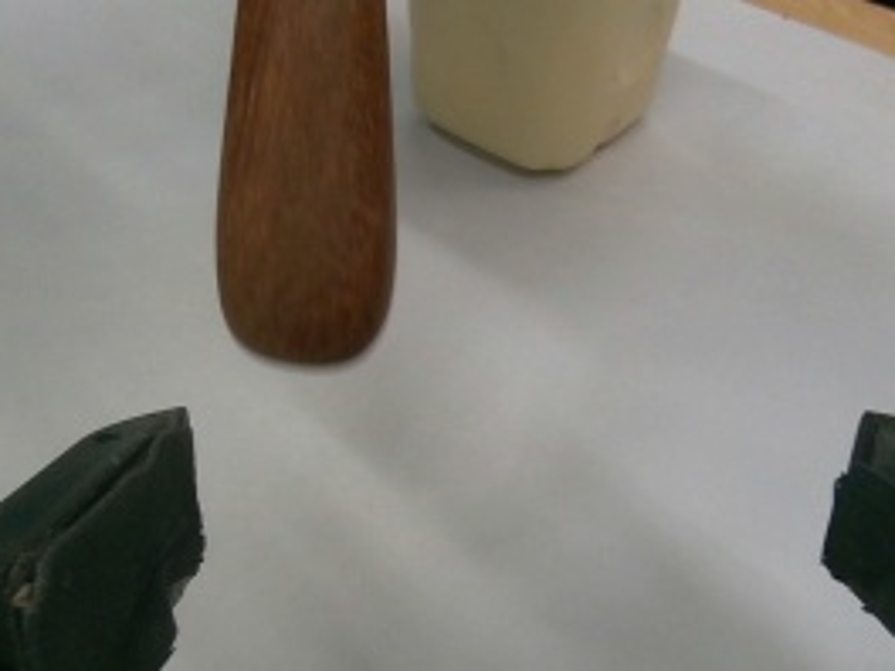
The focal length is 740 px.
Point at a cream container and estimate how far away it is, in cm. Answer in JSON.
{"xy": [544, 79], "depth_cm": 24.9}
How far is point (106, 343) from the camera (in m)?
0.234
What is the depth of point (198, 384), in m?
0.225
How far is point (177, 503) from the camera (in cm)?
8.4
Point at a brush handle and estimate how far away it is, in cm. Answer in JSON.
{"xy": [306, 188], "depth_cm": 11.2}
